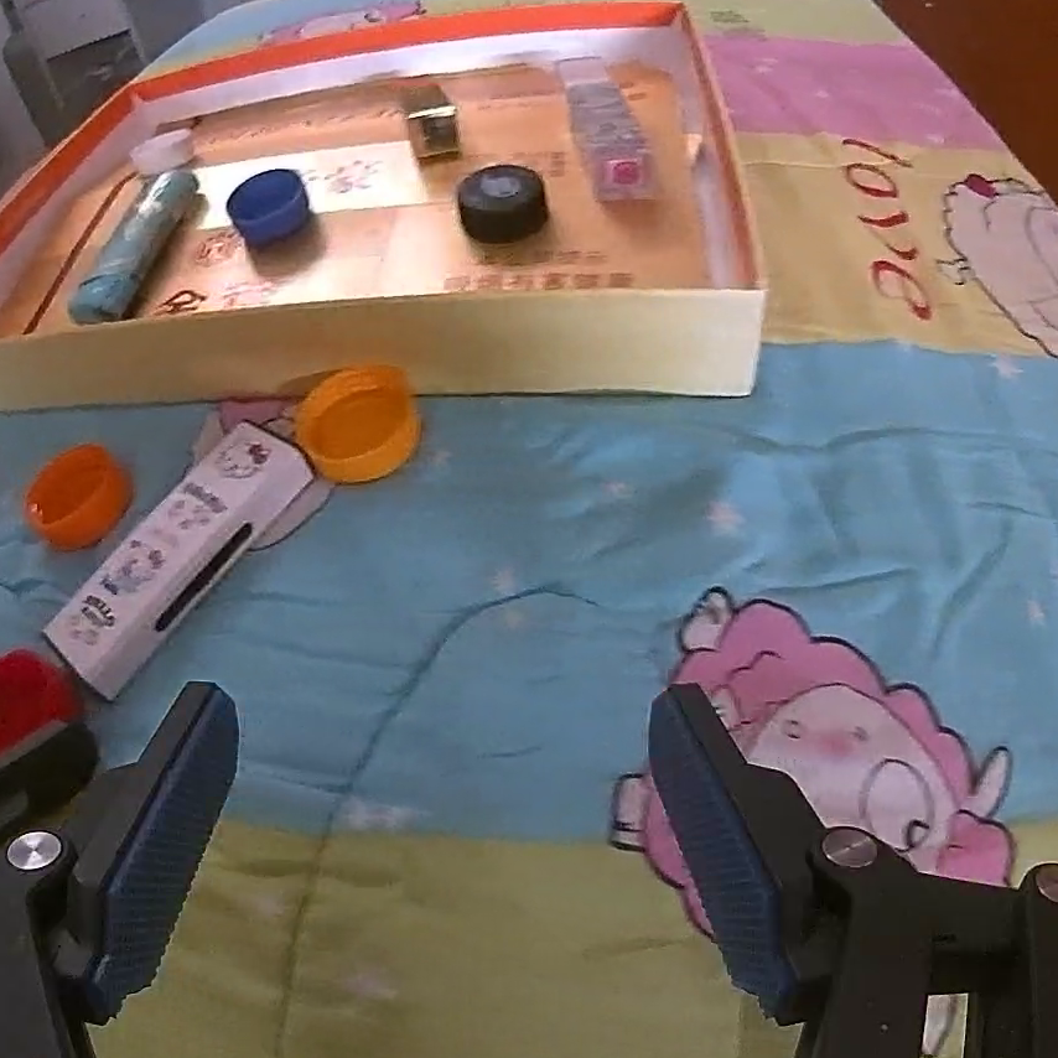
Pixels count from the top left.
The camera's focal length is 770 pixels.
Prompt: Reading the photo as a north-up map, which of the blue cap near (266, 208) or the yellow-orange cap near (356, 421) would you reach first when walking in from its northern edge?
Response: The blue cap.

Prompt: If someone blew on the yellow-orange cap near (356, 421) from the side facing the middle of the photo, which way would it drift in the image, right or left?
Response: Left.

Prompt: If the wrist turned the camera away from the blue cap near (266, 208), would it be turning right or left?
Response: Right.

